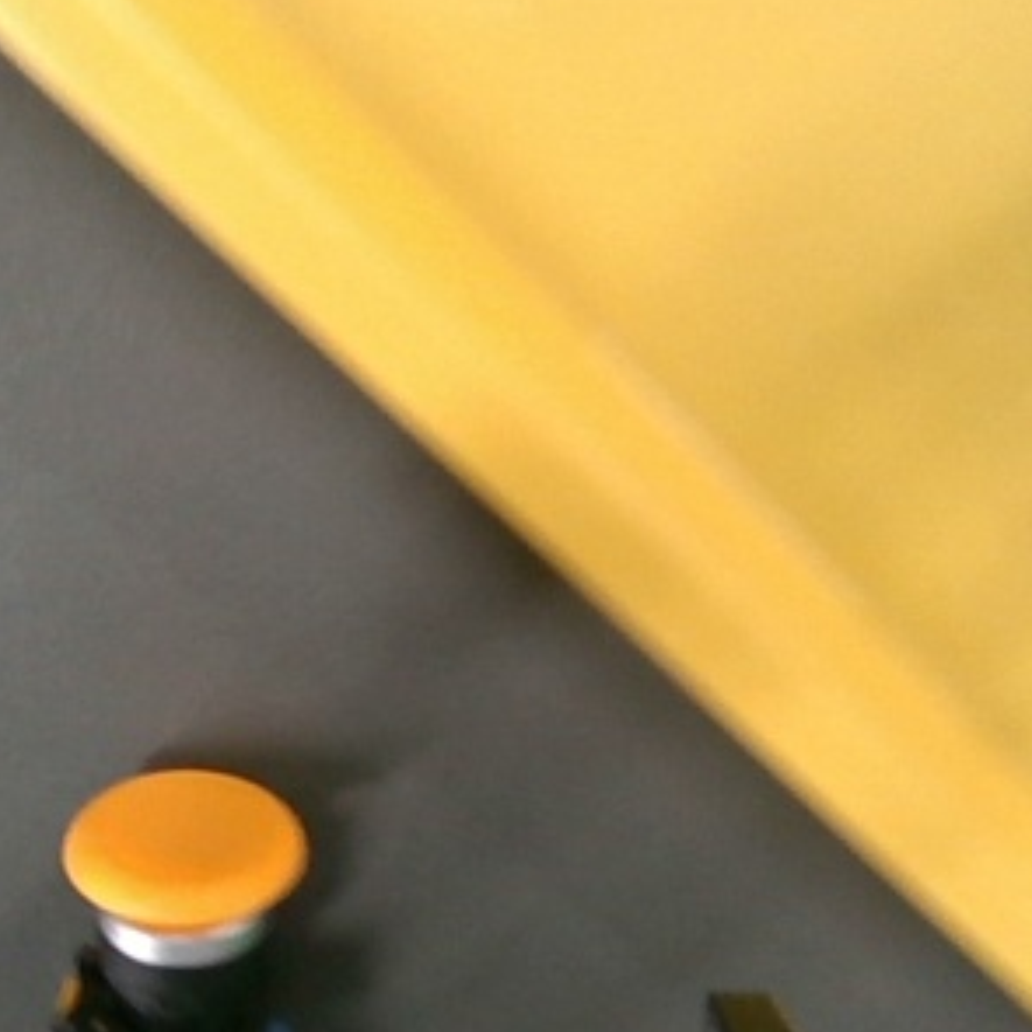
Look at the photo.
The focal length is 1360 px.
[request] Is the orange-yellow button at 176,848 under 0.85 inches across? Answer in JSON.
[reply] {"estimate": false}
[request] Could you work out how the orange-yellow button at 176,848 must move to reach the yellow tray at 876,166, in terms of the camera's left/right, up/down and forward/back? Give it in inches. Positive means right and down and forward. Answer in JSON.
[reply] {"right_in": 4.3, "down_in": -4.2, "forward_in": -0.7}
